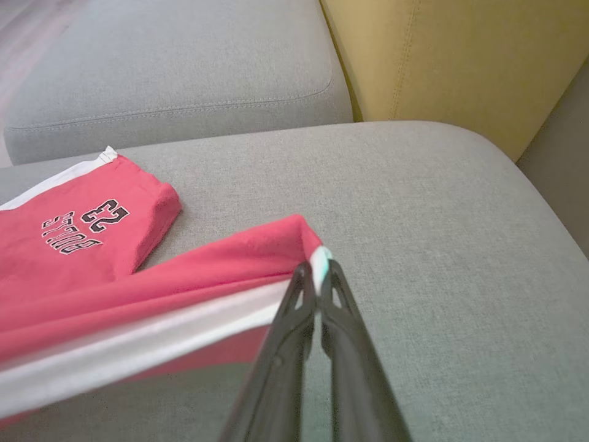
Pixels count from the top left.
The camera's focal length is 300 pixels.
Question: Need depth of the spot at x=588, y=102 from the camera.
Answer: 16.6 inches

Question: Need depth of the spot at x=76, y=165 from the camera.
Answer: 12.6 inches

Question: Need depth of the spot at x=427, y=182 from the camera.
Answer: 11.3 inches

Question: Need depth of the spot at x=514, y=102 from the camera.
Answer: 17.7 inches

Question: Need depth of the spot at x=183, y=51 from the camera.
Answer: 19.8 inches

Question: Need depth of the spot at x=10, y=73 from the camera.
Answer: 52.4 inches

